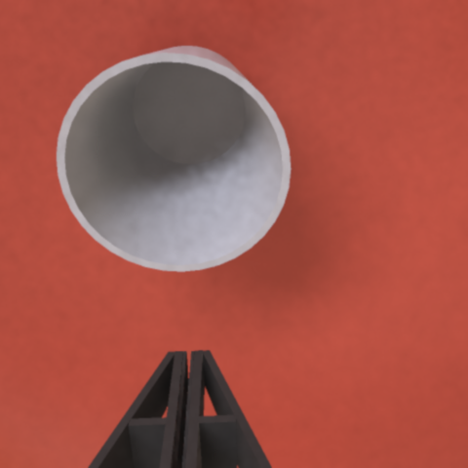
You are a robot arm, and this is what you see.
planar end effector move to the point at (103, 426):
left: 7.3 centimetres, down: 20.1 centimetres
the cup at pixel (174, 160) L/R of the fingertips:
left
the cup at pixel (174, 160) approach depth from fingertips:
18.6 centimetres
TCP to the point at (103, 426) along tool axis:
20.0 centimetres
